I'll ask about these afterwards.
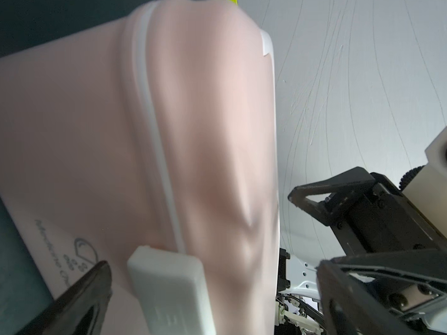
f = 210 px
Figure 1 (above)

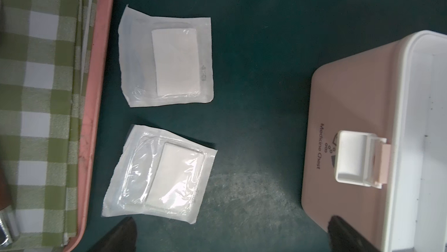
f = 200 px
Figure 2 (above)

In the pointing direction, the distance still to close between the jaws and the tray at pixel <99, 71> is 0.150 m.
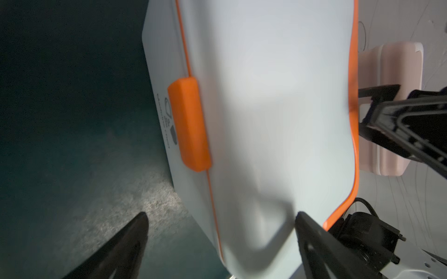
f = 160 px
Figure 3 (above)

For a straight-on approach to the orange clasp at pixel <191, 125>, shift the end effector 0.015 m to the left and 0.057 m up.
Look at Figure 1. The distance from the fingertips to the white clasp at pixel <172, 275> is 0.019 m.
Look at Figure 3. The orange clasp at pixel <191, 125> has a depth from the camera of 0.079 m.
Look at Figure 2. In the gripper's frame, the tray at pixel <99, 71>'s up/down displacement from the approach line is 0.037 m up.
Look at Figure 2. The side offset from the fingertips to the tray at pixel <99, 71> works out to 0.143 m to the left.
